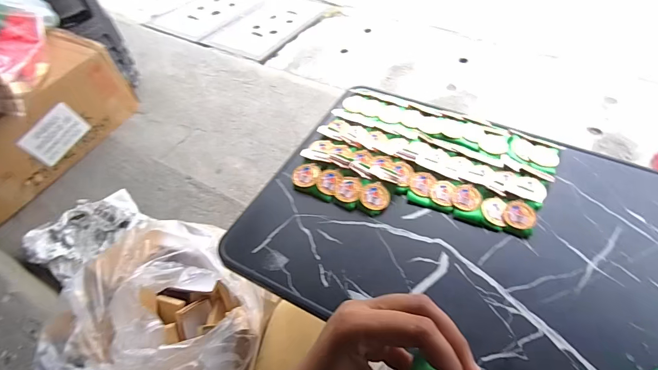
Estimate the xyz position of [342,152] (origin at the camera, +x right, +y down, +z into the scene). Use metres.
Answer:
(0.021, -0.047, 0.525)

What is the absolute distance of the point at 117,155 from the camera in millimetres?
1184

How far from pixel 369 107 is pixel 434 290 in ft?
1.042

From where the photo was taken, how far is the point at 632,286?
391 millimetres

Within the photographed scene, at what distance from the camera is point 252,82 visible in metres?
1.786

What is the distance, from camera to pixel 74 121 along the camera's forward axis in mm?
1115

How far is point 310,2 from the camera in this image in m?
2.457

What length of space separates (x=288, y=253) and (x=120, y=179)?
0.928 metres

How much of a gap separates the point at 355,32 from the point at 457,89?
766mm

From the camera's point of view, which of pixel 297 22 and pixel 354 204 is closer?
pixel 354 204

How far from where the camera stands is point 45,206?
3.563 feet

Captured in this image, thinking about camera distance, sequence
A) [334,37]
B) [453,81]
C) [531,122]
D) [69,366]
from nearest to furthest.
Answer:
[69,366], [531,122], [453,81], [334,37]

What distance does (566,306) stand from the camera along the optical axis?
380 millimetres

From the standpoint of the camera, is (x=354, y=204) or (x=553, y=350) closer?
(x=553, y=350)

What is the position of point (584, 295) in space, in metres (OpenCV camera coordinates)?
(0.280, 0.121, 0.386)

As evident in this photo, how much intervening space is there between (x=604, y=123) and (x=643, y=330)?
1.663 metres

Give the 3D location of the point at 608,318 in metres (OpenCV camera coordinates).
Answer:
(0.295, 0.141, 0.371)

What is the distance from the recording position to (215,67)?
185.6 centimetres

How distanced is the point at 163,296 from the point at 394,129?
46.2cm

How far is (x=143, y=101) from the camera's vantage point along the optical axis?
1.721m

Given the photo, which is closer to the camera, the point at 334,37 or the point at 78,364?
the point at 78,364

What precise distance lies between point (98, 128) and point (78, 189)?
0.210 m

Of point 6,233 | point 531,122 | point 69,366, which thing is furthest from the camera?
point 531,122
